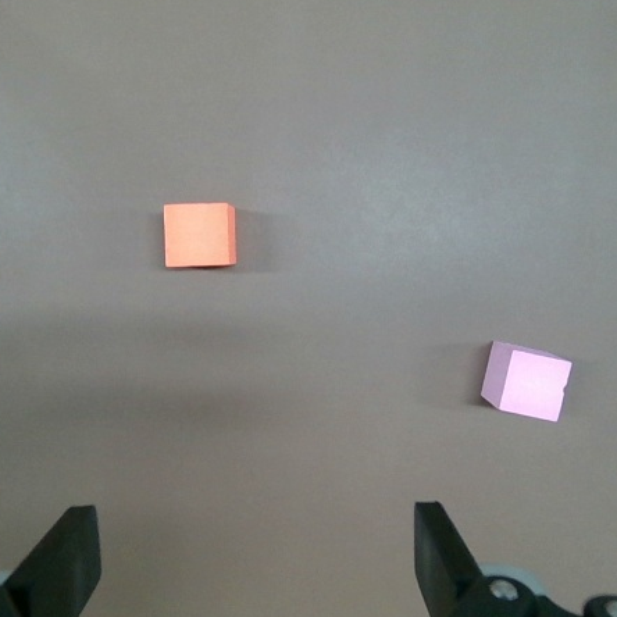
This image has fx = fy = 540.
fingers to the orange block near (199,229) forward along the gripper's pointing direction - 0.366 metres
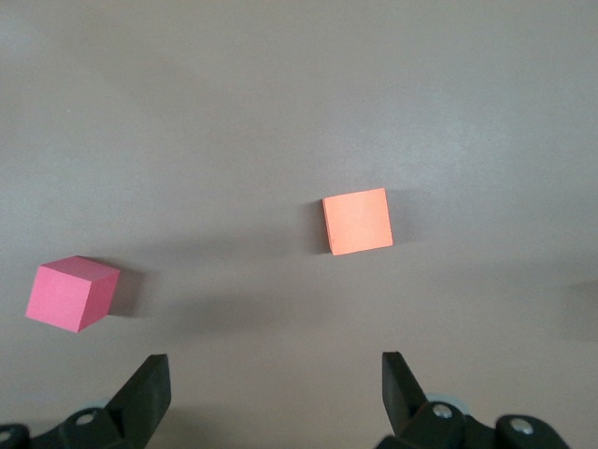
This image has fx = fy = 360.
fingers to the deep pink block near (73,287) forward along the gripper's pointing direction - 0.216 metres
